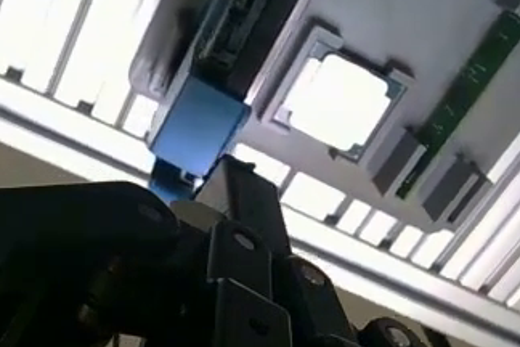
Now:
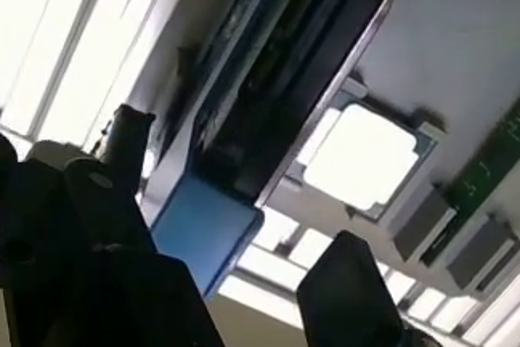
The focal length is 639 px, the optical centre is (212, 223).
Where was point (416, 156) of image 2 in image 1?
[388, 100]
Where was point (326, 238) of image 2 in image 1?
[313, 181]
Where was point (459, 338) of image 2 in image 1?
[438, 273]
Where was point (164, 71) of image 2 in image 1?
[165, 31]
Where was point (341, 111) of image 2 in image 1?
[320, 61]
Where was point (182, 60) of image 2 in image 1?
[180, 20]
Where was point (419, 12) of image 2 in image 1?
out of view
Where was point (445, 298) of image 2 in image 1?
[423, 235]
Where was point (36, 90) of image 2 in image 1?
[53, 52]
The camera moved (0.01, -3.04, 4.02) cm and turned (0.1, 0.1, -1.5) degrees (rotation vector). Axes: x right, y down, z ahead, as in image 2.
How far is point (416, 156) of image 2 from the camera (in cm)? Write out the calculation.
In image 1: (388, 100)
Lens distortion: small
With the camera's turn undone = (388, 100) rotated by (-0.1, -0.1, 1.5) degrees = (390, 106)
Parallax in y = 106 - 156 = -50 px
Pixels from centre = 106 - 223 = -117 px
Depth = (focal length * move down - pixels from centre * move ahead) / parallax = (639 * (-3.04) - (-117) * 4.02) / (-50) = (-1942.56 - (-470.34)) / (-50) = -1472.22 / (-50) = 29.4 cm
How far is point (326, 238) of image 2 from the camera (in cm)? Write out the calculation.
In image 1: (313, 181)
Lens distortion: small
With the camera's turn undone = (313, 181) rotated by (-0.1, -0.1, 1.5) degrees = (313, 185)
Parallax in y = 185 - 238 = -53 px
Pixels from centre = 185 - 223 = -38 px
Depth = (focal length * move down - pixels from centre * move ahead) / parallax = (639 * (-3.04) - (-38) * 4.02) / (-53) = (-1942.56 - (-152.76)) / (-53) = -1789.8 / (-53) = 33.8 cm
